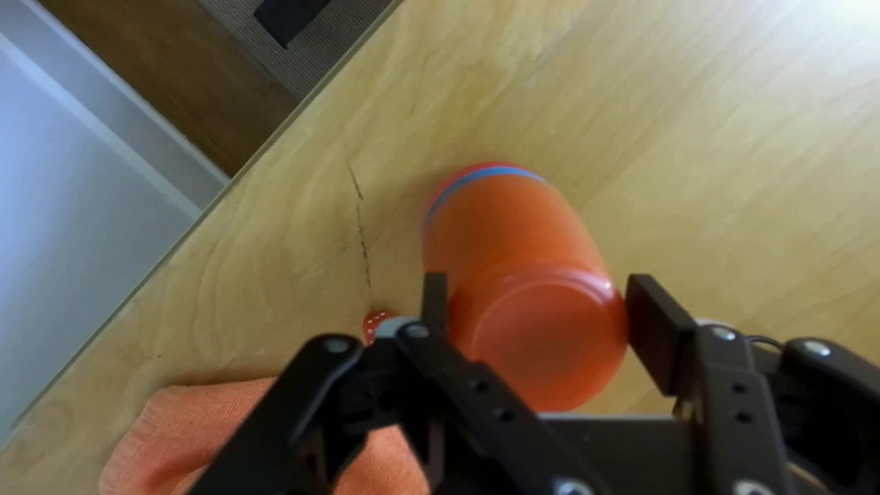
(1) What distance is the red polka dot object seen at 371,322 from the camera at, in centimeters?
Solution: 29.5 centimetres
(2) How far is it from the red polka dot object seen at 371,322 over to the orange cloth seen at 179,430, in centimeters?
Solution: 14.0 centimetres
